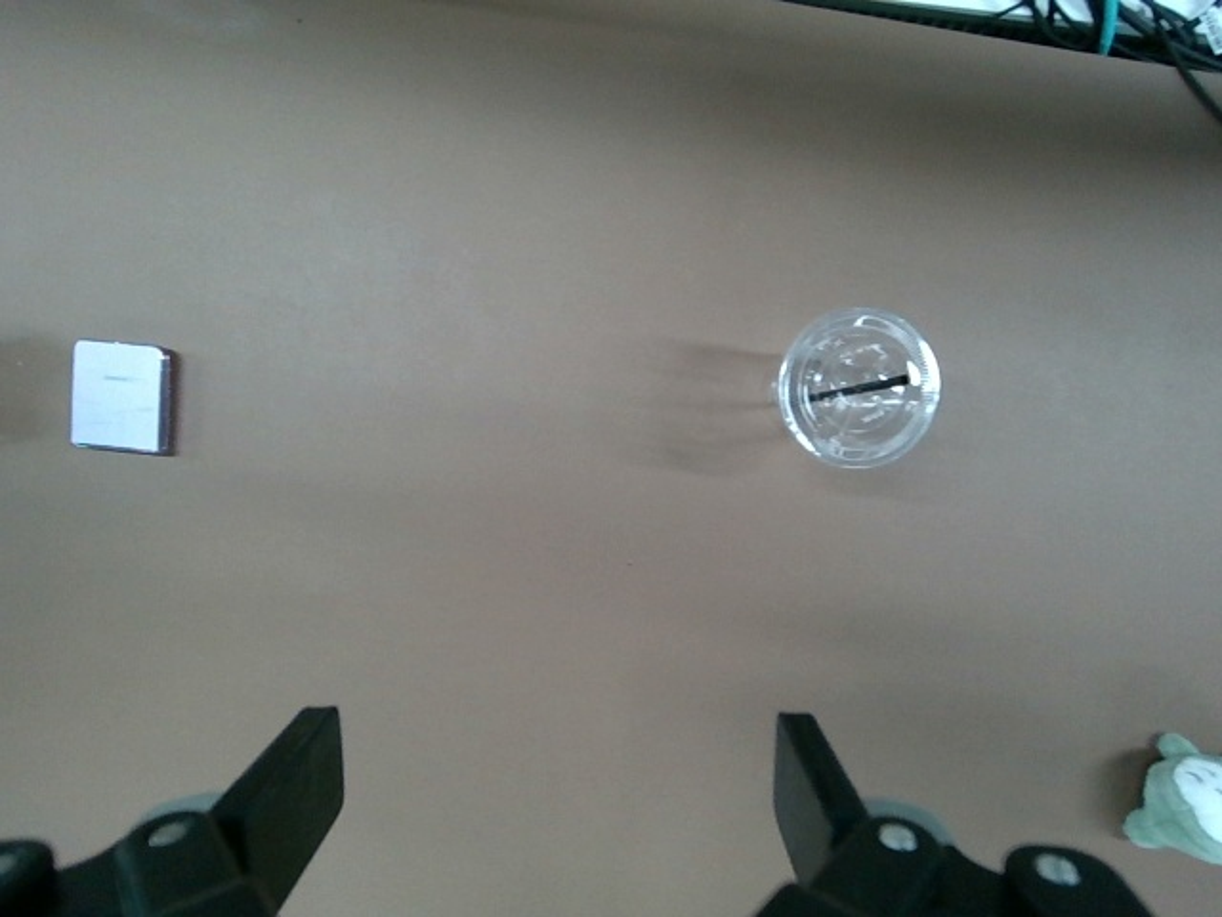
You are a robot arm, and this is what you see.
Measured across, the phone comes to 81 mm.
